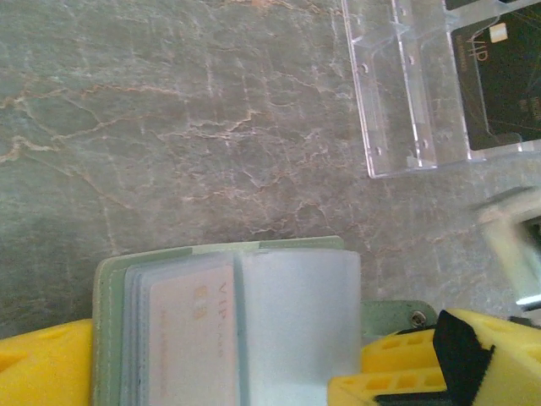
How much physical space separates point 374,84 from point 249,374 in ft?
0.698

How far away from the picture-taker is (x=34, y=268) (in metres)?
0.120

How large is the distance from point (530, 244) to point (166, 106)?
15.5cm

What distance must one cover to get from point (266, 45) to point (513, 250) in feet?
0.527

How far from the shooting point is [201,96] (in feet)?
0.547

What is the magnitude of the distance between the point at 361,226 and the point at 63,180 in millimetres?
174

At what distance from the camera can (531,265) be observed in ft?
0.368

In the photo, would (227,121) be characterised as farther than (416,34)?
No

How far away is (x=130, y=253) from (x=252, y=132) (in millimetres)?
88

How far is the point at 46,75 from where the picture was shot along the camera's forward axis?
129 mm

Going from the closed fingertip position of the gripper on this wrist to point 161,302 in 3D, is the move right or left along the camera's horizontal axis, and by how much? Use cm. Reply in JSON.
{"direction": "left", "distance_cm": 3.7}

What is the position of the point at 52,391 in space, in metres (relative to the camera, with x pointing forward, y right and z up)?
(0.072, -0.047, -0.041)

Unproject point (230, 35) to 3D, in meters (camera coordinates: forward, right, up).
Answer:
(0.181, -0.020, 0.092)

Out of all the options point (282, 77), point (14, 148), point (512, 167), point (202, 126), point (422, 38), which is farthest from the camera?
point (512, 167)

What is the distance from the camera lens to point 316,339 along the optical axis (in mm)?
171

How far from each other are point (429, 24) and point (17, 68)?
0.819 feet

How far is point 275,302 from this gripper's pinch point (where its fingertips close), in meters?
0.071

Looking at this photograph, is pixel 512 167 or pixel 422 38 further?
pixel 512 167

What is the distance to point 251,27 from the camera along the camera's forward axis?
0.623 feet

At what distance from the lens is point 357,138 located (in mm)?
232

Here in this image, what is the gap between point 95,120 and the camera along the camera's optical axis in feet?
0.451

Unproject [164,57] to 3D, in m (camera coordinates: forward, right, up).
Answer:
(0.158, -0.049, 0.070)

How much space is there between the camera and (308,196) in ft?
0.655

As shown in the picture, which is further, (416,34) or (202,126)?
(416,34)

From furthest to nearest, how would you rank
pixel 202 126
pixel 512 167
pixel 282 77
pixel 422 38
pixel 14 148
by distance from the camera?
pixel 512 167
pixel 422 38
pixel 282 77
pixel 202 126
pixel 14 148

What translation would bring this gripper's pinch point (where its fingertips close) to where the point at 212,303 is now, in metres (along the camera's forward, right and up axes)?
(0.041, -0.023, -0.005)

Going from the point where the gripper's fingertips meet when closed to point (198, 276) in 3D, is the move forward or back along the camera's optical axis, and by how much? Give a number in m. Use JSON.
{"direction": "forward", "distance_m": 0.035}
